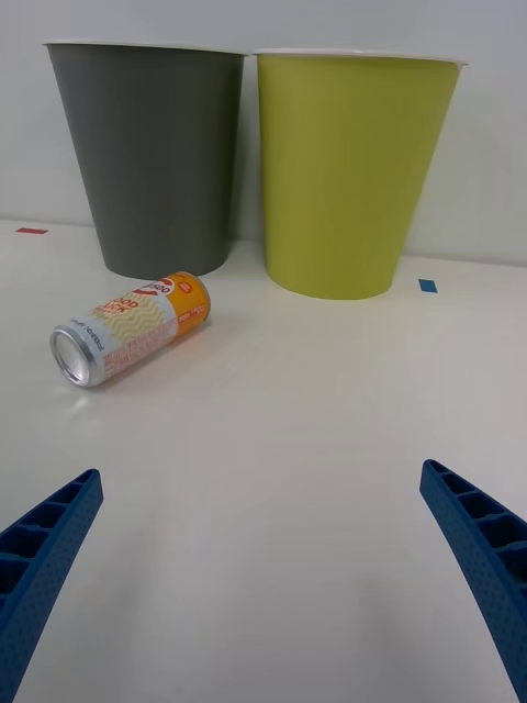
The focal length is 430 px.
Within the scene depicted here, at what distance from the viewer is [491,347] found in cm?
41.1

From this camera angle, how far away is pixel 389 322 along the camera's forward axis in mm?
446

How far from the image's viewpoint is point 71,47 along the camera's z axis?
377 mm

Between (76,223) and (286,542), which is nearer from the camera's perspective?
(286,542)

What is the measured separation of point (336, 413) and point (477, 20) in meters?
0.456

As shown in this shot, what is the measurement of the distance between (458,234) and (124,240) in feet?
1.446

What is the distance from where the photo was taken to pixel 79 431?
0.293 metres

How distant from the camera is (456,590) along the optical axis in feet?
0.696

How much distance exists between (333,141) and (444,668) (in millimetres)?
391

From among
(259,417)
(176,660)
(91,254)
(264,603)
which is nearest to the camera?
(176,660)

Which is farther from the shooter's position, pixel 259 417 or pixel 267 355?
pixel 267 355

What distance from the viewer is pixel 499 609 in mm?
95

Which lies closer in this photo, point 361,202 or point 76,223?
point 361,202

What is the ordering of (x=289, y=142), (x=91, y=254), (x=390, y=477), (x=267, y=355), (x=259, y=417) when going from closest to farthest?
(x=390, y=477) → (x=259, y=417) → (x=267, y=355) → (x=289, y=142) → (x=91, y=254)

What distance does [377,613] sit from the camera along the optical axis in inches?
7.94

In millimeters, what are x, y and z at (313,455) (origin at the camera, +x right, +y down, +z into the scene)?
(34, 68, 286)

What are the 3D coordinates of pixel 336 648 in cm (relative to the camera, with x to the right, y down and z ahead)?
(3.3, 13.1, 18.8)

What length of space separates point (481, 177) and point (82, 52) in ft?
1.539

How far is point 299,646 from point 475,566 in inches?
4.65

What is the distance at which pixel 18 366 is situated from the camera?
35.2 cm

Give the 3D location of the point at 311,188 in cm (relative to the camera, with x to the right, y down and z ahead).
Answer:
(4.9, -16.3, 42.6)

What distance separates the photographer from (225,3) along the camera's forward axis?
48.6 centimetres

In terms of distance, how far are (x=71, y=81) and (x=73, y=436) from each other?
33.2cm
